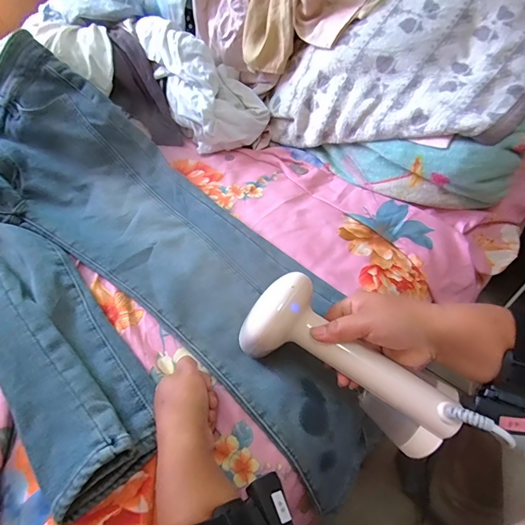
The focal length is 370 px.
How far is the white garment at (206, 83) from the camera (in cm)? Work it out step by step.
Edges: (148, 16), (245, 146)
Real size ≈ 31.3 cm
Size in the image = √((245 − 148)² + (146 − 16)²) = 162 px
Distance from the camera = focal length × real size ÷ size in the image = 370 × 31.3 ÷ 162 = 71.5 cm
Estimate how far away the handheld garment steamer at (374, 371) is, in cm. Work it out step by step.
Edges: (286, 273), (512, 448)
Real size ≈ 29.7 cm
Size in the image = √((512 − 286)² + (448 − 273)²) = 286 px
Distance from the camera = focal length × real size ÷ size in the image = 370 × 29.7 ÷ 286 = 38.4 cm
